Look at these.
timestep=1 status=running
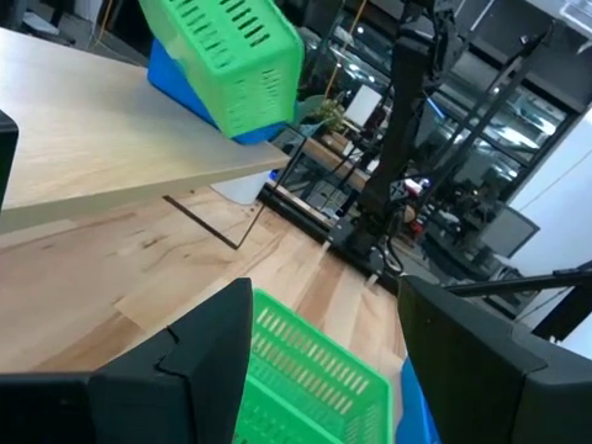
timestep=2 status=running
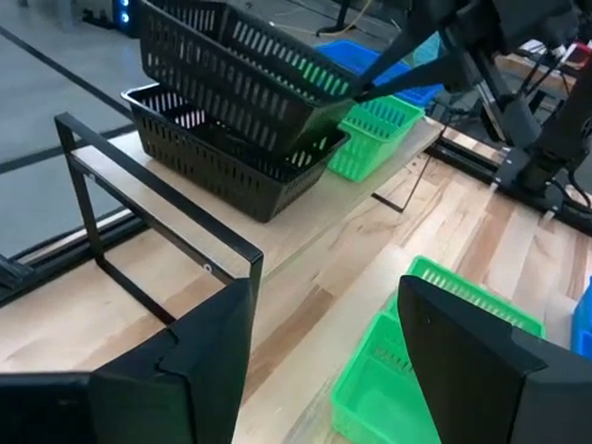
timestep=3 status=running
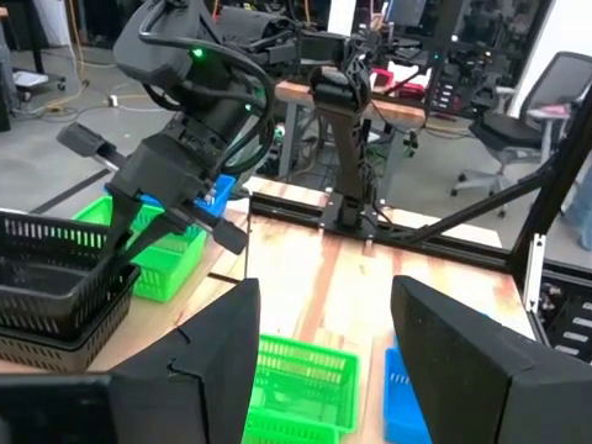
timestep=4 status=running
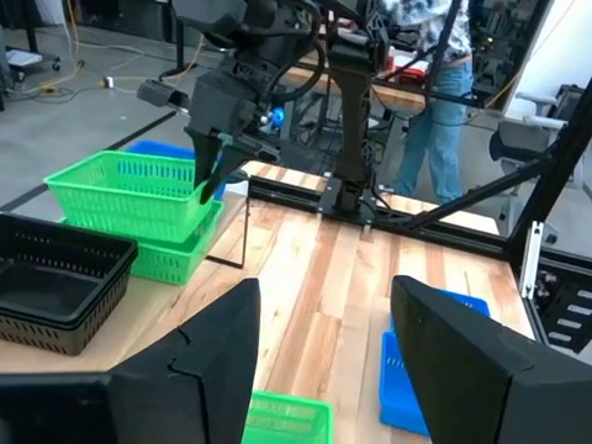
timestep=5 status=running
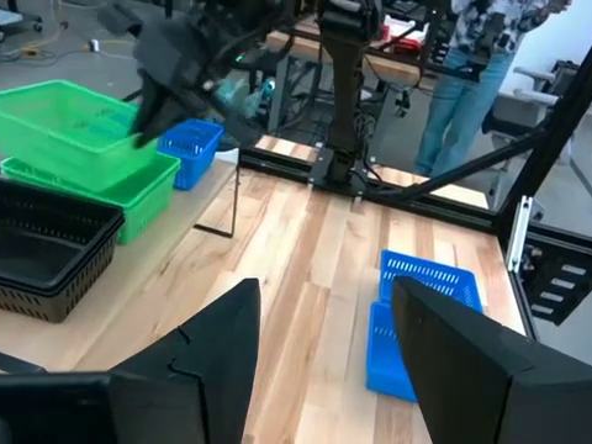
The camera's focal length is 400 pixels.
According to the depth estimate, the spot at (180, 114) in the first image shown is 373 mm from the camera.
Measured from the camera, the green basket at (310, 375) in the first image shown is 383 mm away.
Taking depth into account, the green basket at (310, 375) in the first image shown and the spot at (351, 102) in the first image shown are 2444 mm apart.
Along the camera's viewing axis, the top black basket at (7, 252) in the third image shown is 404 mm out.
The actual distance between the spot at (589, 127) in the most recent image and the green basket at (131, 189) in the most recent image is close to 4973 mm.
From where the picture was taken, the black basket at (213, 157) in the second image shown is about 291 mm away.
